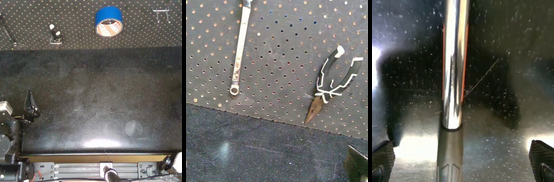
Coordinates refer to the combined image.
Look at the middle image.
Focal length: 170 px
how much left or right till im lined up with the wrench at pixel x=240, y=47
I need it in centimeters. left 4.8
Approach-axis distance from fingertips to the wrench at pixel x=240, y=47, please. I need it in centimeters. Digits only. 23.9
